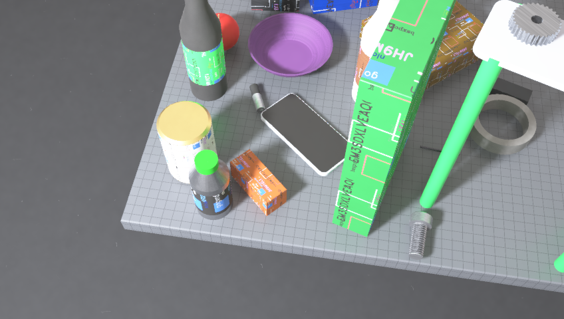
the bolt seen at column 419, row 233 camera distance:
78.4 centimeters
the bottle seen at column 211, row 185 distance from lens:
74.3 centimeters
estimated depth of the box seen at column 388, row 107:
56.6 centimeters
further back: the point at column 363, row 102 or the point at column 50, row 248:
the point at column 50, row 248
the point at column 263, row 122 distance from lens:
90.8 centimeters
closer: the point at column 291, row 135 or the point at column 545, row 42:
the point at column 545, row 42
the point at column 163, row 163 depth estimate:
86.6 centimeters
